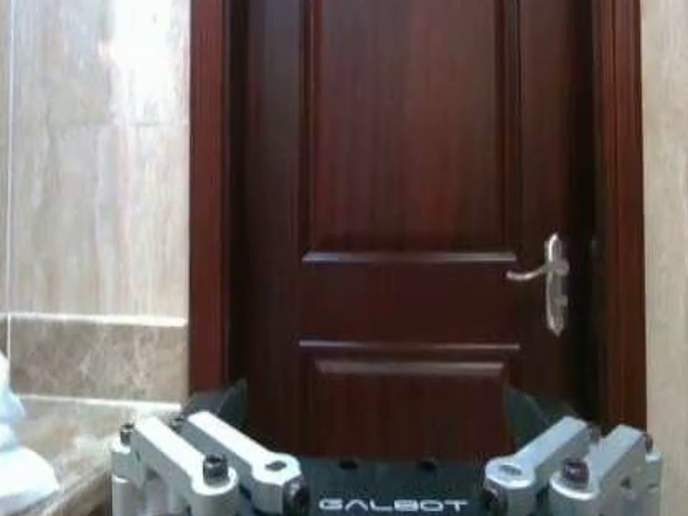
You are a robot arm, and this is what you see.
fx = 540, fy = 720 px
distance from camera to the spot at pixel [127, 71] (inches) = 41.4
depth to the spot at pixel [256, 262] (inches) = 43.9
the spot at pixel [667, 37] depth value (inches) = 36.5
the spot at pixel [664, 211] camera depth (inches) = 36.6
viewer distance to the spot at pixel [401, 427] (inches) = 42.7
